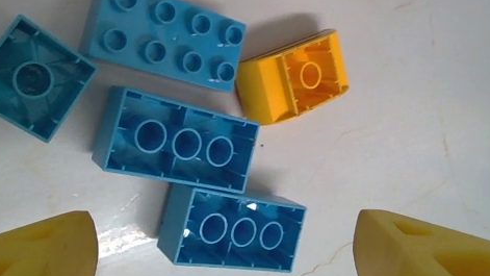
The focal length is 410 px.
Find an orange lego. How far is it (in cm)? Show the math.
Position in the image: (292, 78)
Endpoints: (281, 47), (304, 113)
Apparent span = √((304 − 281)² + (113 − 47)²) = 70 px
True span ≈ 3.4 cm
Depth = focal length × true span ÷ apparent span = 410 × 3.4 ÷ 70 = 19.9 cm
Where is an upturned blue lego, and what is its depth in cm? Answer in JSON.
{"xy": [233, 229], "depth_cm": 17.7}
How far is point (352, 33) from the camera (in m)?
0.241
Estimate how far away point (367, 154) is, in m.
0.250
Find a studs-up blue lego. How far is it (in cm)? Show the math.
Position in the image: (168, 32)
Endpoints: (88, 12), (241, 53)
Apparent span = √((241 − 88)² + (53 − 12)²) = 158 px
True span ≈ 6.5 cm
Depth = focal length × true span ÷ apparent span = 410 × 6.5 ÷ 158 = 16.9 cm
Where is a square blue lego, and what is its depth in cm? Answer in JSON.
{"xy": [28, 77], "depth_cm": 13.8}
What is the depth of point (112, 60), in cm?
15.2
